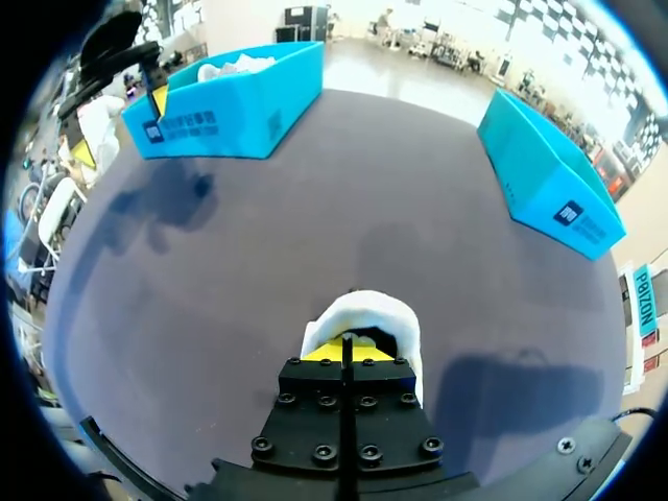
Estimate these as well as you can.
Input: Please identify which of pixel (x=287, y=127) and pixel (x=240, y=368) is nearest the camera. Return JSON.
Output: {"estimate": "pixel (x=240, y=368)"}
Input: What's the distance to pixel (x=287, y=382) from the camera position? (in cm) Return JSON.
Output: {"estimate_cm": 7.1}
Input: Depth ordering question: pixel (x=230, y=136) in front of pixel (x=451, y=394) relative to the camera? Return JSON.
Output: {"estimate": false}
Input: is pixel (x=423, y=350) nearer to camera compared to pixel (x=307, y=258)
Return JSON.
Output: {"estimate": true}
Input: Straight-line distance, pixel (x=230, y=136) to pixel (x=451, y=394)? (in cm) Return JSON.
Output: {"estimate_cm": 43.4}
